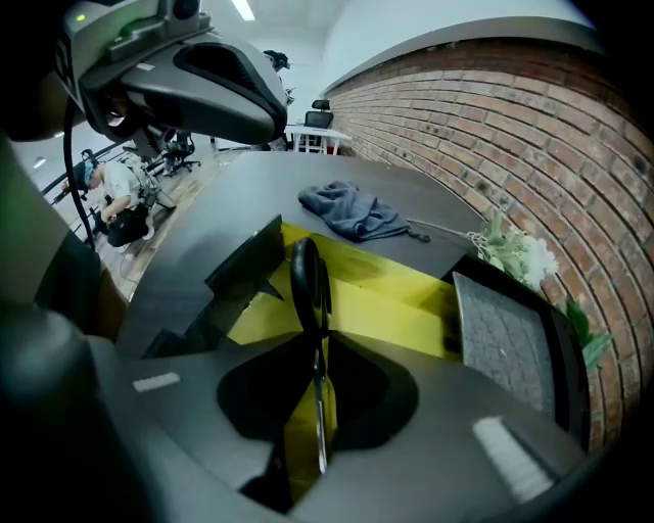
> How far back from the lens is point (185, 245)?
~6.3 inches
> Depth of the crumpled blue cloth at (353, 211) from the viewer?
~8.6 inches
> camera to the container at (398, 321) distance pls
~5.1 inches
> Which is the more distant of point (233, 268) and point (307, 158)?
point (307, 158)
